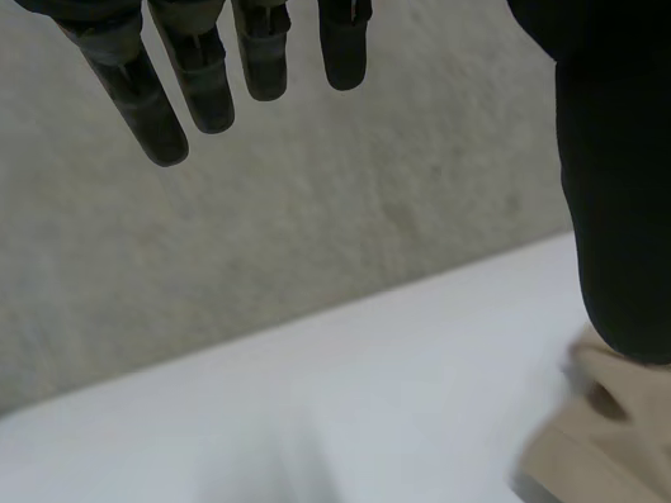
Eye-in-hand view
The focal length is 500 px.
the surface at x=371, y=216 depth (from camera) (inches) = 27.4
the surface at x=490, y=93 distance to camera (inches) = 27.6
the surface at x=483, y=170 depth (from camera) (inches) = 28.4
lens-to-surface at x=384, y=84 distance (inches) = 26.2
